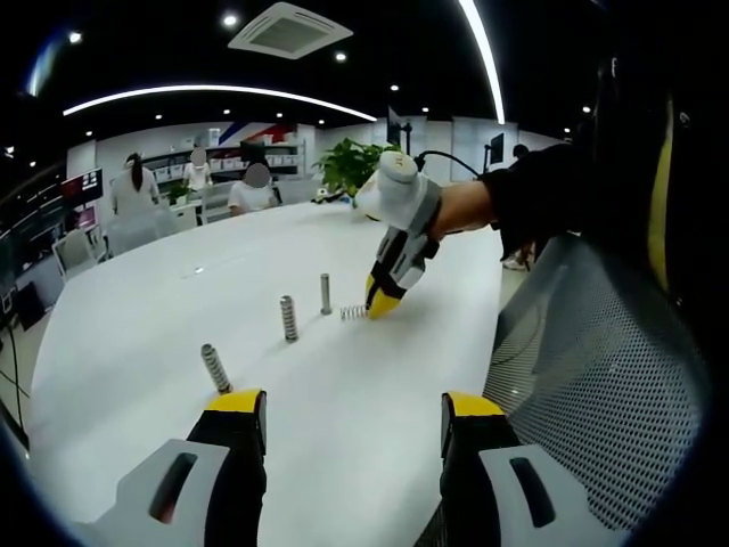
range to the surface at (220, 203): 103 inches.
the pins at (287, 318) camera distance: 10 inches.
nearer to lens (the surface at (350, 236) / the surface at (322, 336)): The surface at (322, 336).
